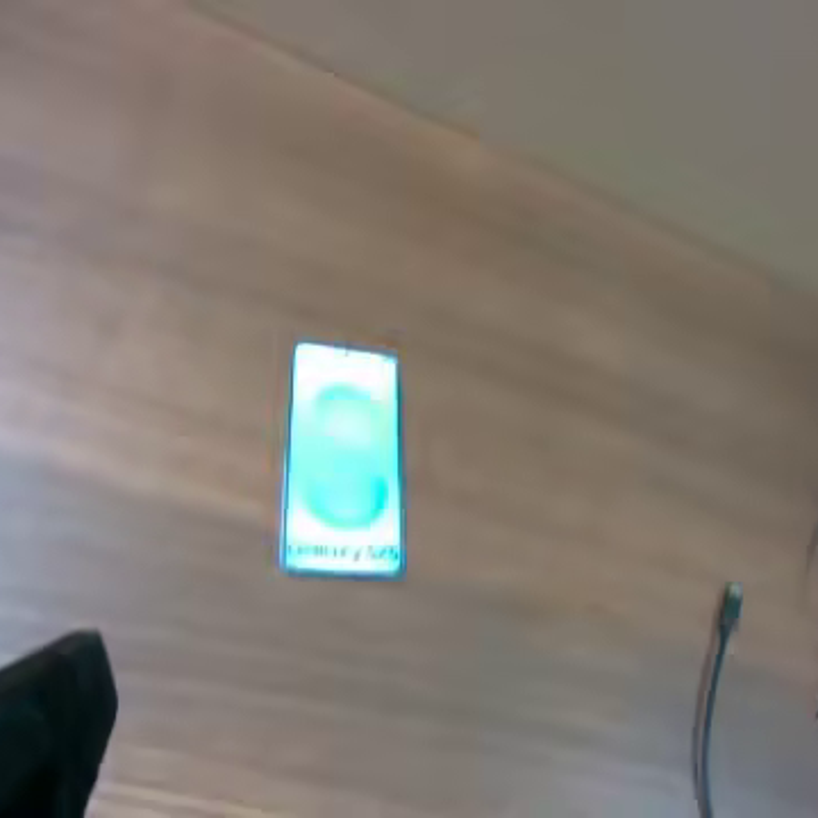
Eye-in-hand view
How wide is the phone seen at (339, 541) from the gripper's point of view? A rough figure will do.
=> I'd put it at 70 millimetres.
